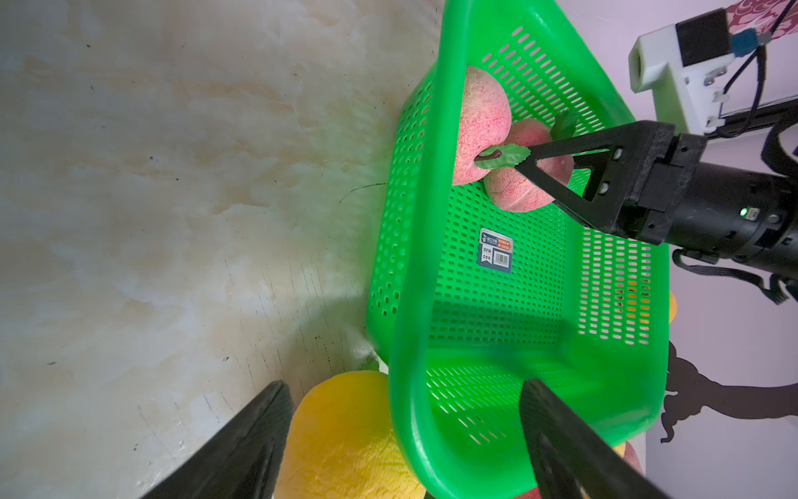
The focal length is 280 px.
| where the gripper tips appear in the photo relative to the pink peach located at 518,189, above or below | Below. |
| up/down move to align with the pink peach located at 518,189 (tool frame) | Up 0.7 inches. |
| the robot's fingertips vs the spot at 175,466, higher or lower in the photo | Higher. |
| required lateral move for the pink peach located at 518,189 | Right. |
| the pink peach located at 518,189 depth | 9.2 inches. |
